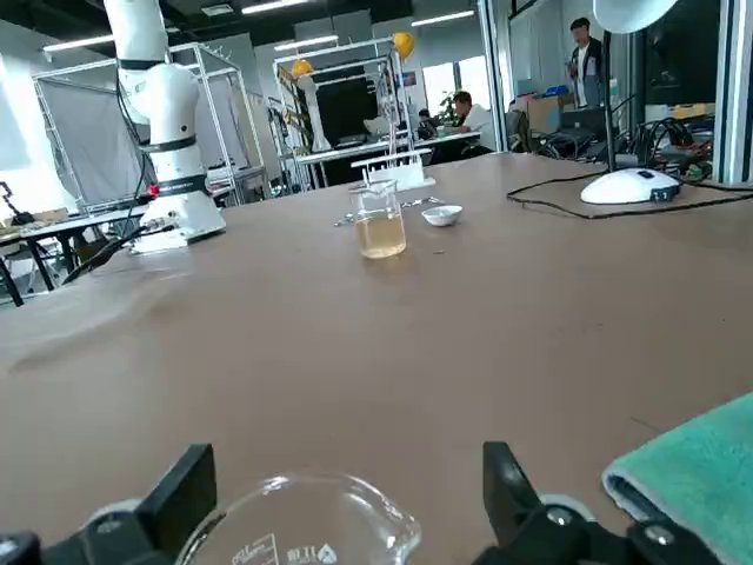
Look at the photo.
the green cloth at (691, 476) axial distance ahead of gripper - 34mm
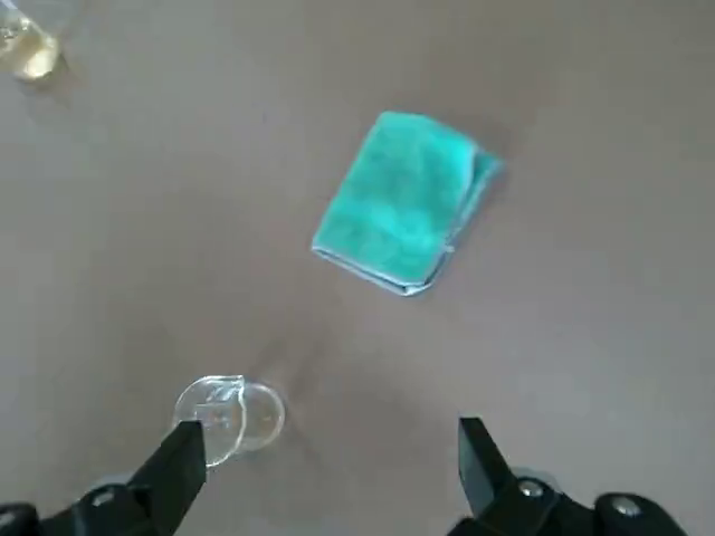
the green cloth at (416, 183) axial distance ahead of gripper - 229mm
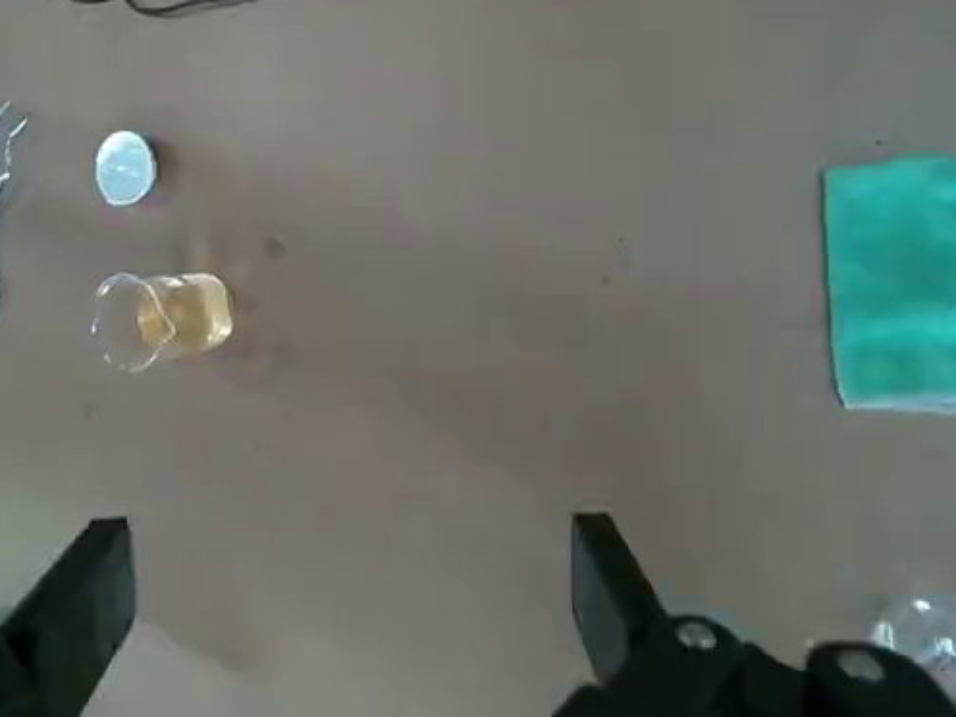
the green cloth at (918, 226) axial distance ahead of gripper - 278mm
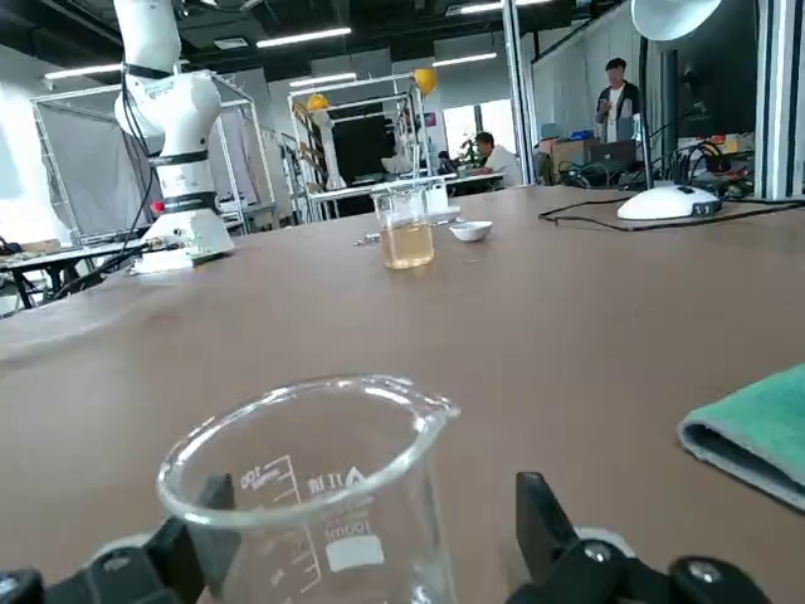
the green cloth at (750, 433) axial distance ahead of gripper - 22mm
